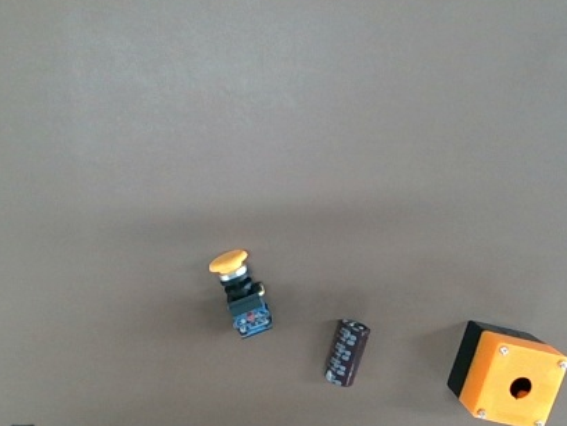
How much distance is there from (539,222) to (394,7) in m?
0.255

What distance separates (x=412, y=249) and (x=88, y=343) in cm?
34.2

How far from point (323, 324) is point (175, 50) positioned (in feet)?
0.994

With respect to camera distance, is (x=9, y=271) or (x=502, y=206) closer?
(x=9, y=271)

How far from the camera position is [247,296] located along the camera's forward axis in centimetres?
50.8

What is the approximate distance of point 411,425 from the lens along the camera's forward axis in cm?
57.6

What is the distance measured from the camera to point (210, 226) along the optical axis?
524mm

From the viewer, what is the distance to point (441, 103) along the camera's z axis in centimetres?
53.0

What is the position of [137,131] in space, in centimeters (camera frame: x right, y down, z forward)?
(-13.8, -7.7, 50.3)

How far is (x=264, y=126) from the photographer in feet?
1.691

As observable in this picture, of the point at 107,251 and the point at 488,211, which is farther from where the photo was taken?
the point at 488,211

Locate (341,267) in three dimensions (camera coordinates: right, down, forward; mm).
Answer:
(57, 55, 543)

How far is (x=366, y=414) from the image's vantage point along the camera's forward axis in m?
0.569

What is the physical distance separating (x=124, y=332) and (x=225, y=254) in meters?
0.133

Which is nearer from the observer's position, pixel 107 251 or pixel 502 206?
pixel 107 251

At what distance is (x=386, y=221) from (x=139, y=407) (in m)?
0.319

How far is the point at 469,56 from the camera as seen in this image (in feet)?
1.728

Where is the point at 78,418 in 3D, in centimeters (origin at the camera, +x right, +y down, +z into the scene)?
(-21.7, 21.7, 53.6)

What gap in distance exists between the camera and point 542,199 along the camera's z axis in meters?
0.554

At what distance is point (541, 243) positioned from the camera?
1.841ft

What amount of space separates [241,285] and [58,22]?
0.294 metres
